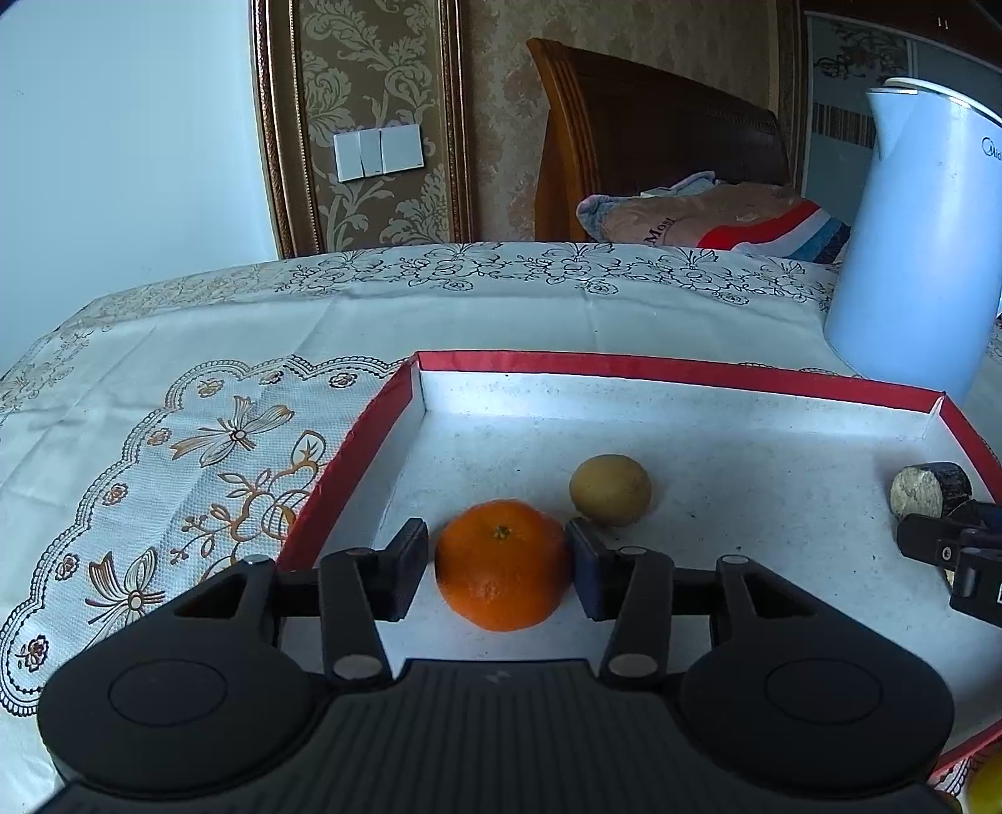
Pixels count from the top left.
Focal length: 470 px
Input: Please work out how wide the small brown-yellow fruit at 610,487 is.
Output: 32 millimeters.
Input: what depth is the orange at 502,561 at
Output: 127 millimeters.
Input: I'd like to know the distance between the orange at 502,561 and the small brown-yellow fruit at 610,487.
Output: 59 millimeters.
